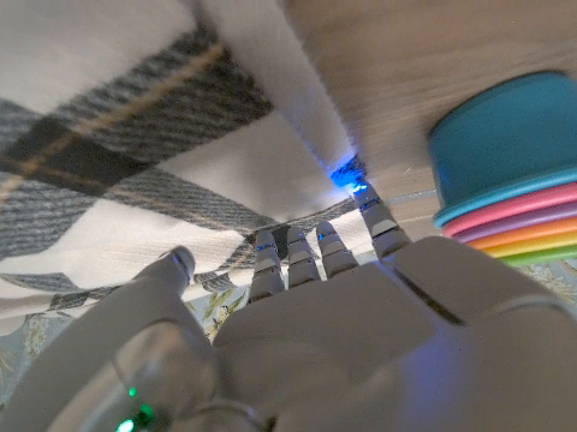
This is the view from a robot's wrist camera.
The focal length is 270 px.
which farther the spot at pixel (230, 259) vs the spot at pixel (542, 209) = The spot at pixel (230, 259)
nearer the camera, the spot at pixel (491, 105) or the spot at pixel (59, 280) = The spot at pixel (491, 105)
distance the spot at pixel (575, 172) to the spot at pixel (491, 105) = 4 cm
